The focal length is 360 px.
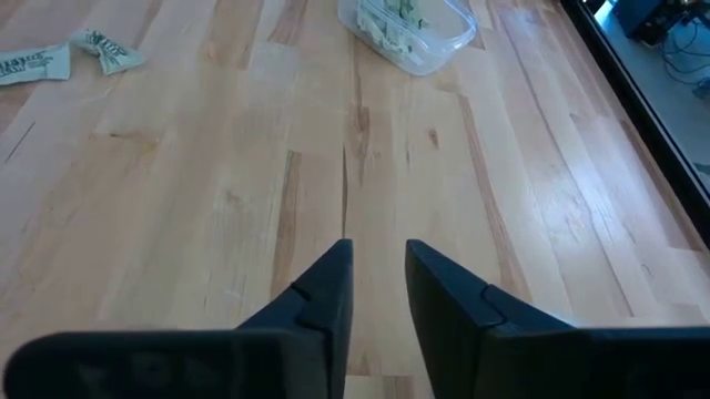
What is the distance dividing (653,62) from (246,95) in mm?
3359

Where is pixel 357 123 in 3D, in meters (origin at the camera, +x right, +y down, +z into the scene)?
(0.005, -0.063, 0.310)

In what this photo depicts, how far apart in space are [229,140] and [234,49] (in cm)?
10.6

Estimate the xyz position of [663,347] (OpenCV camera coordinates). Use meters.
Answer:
(0.031, 0.015, 0.035)

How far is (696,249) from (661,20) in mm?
3279

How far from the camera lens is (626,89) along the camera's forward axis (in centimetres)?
44.8

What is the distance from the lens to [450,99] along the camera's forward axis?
1.192ft

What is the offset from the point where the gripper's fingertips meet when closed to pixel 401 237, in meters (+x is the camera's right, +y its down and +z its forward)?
(0.024, 0.011, 0.150)

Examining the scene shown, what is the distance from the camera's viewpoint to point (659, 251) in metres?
0.32

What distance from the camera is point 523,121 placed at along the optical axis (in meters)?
0.37

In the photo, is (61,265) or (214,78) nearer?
(61,265)

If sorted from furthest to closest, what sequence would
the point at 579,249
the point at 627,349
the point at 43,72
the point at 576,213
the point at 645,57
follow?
the point at 645,57, the point at 576,213, the point at 579,249, the point at 43,72, the point at 627,349

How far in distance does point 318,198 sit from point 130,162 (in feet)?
0.41

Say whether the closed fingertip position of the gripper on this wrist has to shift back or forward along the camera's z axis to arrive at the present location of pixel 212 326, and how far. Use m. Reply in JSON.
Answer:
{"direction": "forward", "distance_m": 0.087}

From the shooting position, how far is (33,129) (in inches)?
9.11

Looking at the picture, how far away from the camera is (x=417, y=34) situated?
35.7 cm

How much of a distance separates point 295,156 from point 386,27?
185 mm

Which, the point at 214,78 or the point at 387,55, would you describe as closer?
the point at 214,78

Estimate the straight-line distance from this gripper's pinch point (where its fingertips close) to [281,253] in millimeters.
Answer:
134

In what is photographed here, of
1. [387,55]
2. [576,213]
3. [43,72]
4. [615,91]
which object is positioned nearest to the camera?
[43,72]

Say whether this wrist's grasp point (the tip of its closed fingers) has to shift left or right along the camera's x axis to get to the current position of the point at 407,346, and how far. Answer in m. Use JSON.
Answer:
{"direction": "right", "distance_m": 0.023}

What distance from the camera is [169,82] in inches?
11.08

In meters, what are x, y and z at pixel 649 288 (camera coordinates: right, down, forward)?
(0.242, 0.075, 0.292)

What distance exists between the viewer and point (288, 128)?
0.945 feet

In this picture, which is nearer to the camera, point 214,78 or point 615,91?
point 214,78

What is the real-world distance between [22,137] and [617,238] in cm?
45.5

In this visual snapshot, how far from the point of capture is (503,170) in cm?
32.5
